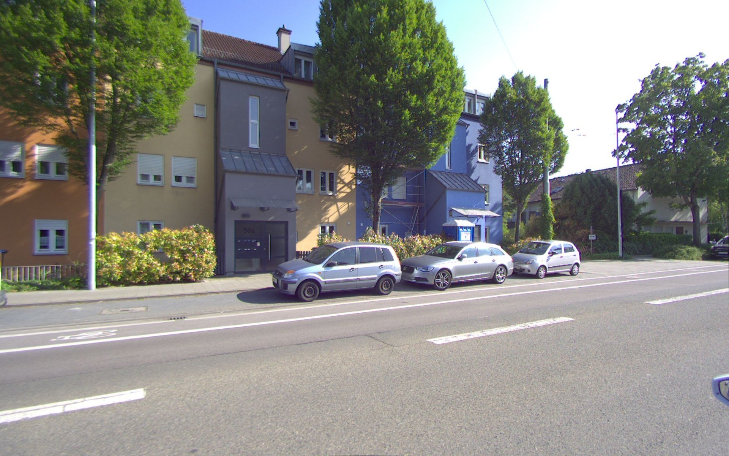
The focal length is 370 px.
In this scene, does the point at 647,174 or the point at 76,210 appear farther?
the point at 647,174

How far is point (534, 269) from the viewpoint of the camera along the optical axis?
15546mm

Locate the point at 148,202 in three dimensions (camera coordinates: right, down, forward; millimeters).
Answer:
(-9135, -1123, 15588)

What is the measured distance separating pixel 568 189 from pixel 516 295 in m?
25.9

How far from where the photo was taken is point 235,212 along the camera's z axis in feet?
48.6

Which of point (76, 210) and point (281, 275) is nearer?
point (281, 275)

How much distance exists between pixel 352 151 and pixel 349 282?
7.16 metres

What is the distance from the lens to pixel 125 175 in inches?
599

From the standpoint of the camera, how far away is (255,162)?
1586cm

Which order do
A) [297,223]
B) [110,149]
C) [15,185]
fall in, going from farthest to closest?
[297,223] > [15,185] > [110,149]

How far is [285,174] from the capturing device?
1582 cm

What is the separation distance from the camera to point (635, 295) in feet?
27.8

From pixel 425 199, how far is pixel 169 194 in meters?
13.0

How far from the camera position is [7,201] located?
1343 cm

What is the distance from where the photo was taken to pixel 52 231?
557 inches

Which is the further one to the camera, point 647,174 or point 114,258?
point 647,174

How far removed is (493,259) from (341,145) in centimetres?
794

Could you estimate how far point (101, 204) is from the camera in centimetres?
1481

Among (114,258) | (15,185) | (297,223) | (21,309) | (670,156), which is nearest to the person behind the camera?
(21,309)

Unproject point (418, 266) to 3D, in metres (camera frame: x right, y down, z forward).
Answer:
(1.69, 1.16, 12.45)

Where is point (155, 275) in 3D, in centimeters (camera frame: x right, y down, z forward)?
(-681, 138, 1199)

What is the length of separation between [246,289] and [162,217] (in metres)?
7.20

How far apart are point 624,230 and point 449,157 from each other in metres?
18.6
